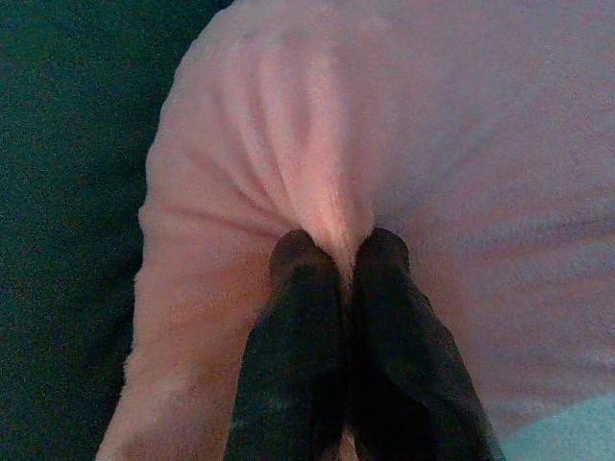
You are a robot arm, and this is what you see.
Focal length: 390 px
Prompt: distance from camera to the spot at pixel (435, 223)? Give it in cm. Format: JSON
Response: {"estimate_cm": 9.7}

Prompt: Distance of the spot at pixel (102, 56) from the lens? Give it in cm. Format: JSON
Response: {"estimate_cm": 18.7}

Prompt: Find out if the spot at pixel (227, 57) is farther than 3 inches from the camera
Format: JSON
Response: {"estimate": true}

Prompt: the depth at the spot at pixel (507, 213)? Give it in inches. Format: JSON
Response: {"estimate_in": 3.8}

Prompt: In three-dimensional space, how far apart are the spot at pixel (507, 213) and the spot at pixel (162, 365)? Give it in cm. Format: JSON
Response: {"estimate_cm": 9.0}

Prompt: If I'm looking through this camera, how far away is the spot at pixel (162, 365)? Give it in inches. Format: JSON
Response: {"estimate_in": 3.4}

